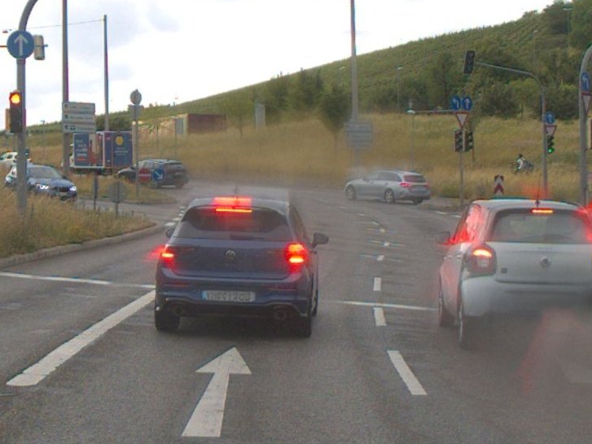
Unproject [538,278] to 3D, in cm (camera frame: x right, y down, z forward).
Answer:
(245, 54, 1362)

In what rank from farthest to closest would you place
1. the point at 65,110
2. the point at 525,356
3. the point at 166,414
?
the point at 65,110, the point at 525,356, the point at 166,414

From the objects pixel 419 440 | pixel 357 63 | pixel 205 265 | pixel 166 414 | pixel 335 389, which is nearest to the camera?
pixel 419 440

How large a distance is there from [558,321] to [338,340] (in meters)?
2.28

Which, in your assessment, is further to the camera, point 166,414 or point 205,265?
point 205,265

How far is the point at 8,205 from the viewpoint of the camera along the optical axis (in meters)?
25.8

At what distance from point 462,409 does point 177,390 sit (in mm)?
2218

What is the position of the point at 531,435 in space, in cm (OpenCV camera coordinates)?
(153, 132, 878)

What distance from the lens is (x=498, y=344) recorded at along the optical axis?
46.7 feet

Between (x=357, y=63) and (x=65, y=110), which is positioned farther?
(x=357, y=63)

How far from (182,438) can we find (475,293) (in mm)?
5971

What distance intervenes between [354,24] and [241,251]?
64432mm

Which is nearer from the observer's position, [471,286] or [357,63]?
[471,286]

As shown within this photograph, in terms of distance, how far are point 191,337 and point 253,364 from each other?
239 centimetres

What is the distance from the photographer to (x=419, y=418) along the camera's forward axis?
9345mm

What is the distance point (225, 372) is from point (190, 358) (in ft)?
3.41

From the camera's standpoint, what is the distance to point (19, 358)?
12.1 metres

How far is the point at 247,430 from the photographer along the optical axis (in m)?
8.60

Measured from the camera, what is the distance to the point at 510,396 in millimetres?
10486

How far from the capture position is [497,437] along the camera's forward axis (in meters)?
8.60

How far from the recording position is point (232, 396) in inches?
399

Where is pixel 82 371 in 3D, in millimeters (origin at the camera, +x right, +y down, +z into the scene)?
(-1815, 1210, 11127)

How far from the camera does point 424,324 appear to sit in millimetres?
16466
